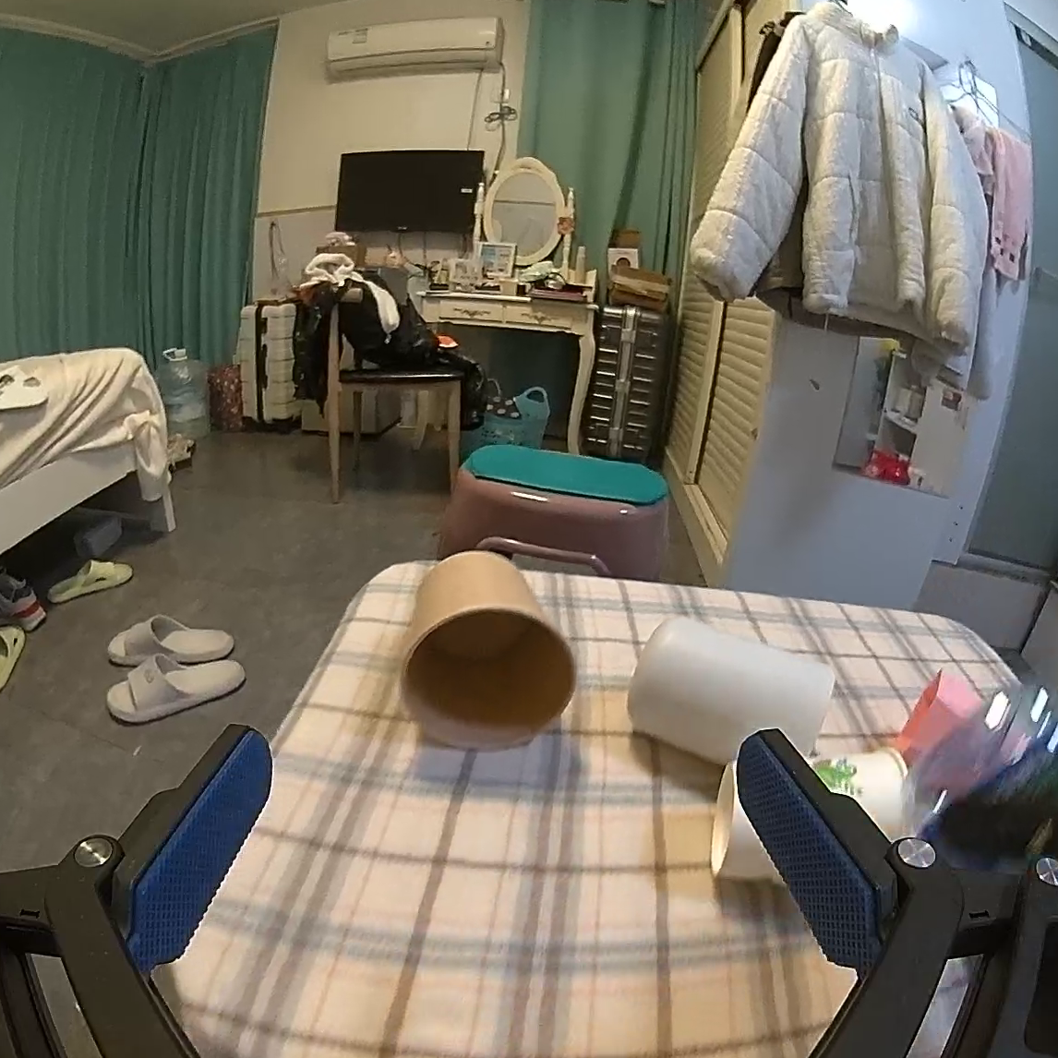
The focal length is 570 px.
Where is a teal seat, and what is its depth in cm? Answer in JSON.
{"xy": [505, 465], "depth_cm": 86.1}
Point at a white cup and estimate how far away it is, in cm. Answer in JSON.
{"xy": [705, 690], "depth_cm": 28.2}
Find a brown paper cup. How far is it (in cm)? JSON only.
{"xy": [485, 665], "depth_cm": 34.5}
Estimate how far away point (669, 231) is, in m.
2.226
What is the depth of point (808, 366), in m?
1.064
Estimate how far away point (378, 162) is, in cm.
220.3
